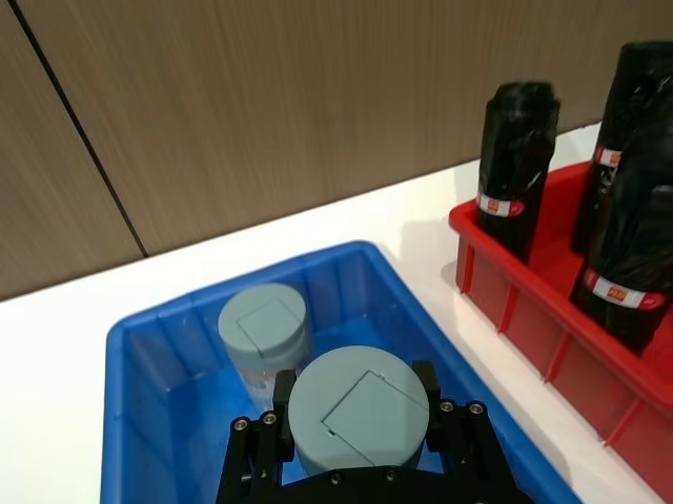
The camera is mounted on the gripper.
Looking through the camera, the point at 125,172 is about 0.367 m away.
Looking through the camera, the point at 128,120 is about 0.345 m away.
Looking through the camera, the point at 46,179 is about 0.345 m away.
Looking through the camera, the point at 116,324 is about 0.246 m away.
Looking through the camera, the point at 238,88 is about 0.365 m away.
